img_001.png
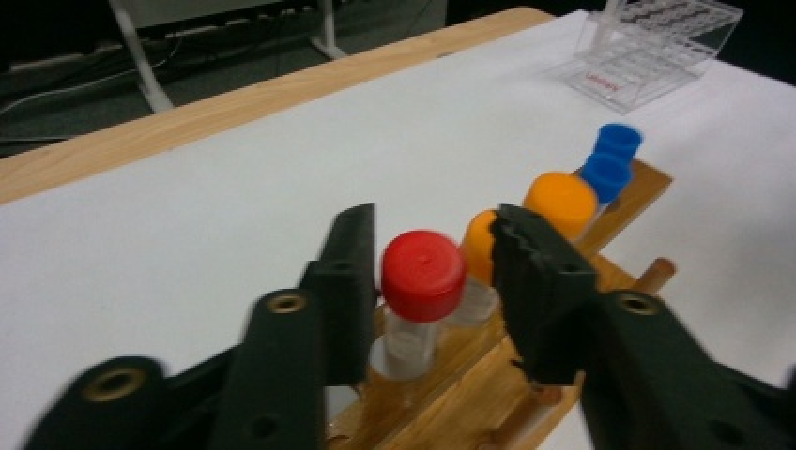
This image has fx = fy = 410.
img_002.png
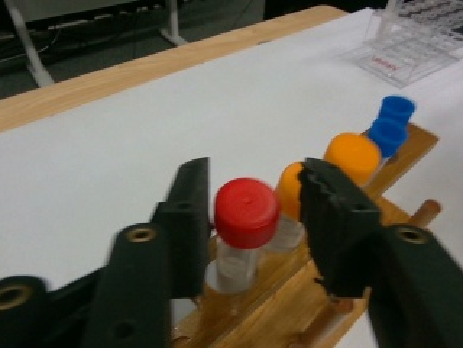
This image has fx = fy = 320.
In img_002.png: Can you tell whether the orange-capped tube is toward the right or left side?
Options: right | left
right
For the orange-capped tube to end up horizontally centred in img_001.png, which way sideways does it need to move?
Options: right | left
left
